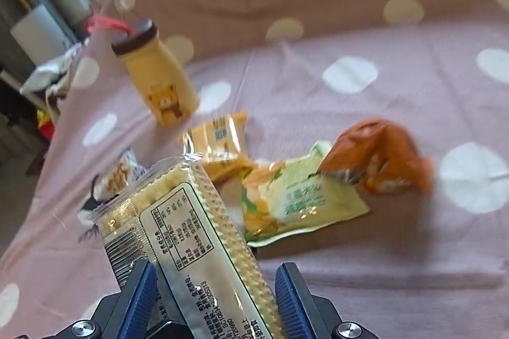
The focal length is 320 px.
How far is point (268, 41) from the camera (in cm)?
45.8
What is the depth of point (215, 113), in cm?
39.4
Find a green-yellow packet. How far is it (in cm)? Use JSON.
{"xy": [300, 202], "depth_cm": 23.8}
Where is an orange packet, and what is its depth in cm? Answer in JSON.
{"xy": [382, 151], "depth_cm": 19.3}
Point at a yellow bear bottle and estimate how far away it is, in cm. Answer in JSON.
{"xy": [159, 80], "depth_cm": 37.5}
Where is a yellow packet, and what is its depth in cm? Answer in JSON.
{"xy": [220, 146], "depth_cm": 30.5}
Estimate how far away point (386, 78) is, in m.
0.299
